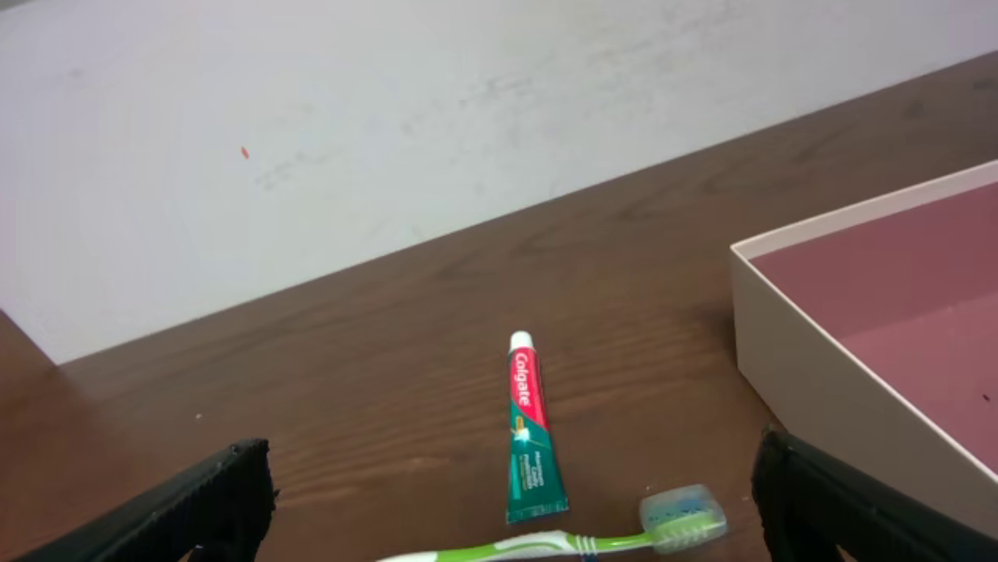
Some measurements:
### Scanning the gripper right-to-left across the camera view, does it line up with the green toothbrush at column 683, row 522 before or after crossing where it is now?
Before.

### If I push the green toothbrush at column 683, row 522 from its right side, will it move away from the centre or toward the centre of the photo?
Toward the centre.

